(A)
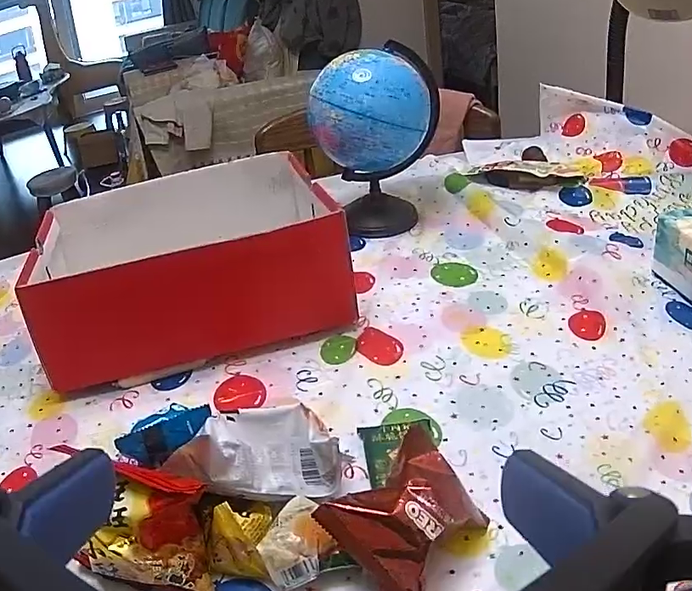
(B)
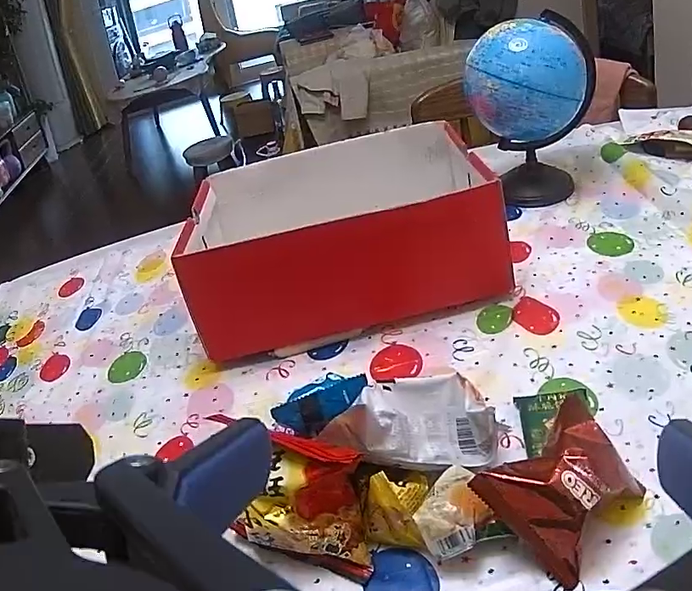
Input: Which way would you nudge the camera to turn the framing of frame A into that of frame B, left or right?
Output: left
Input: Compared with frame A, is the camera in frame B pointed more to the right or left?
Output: left
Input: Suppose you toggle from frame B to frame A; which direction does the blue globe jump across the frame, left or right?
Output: left
